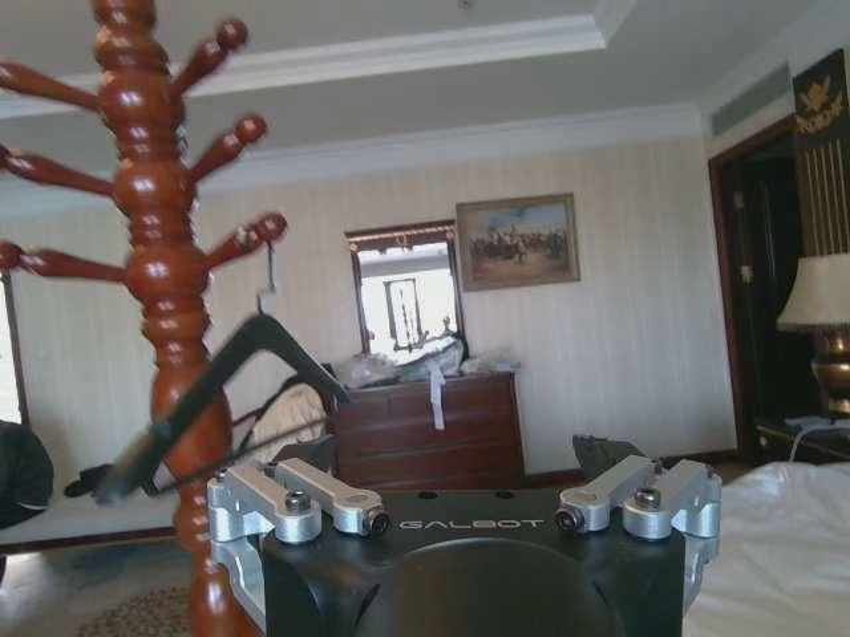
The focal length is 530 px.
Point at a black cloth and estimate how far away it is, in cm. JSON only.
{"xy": [24, 461], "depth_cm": 295.6}
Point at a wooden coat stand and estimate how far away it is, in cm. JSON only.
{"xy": [137, 102], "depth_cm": 54.8}
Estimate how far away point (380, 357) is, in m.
3.35
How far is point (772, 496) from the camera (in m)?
1.62
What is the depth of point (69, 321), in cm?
366.2
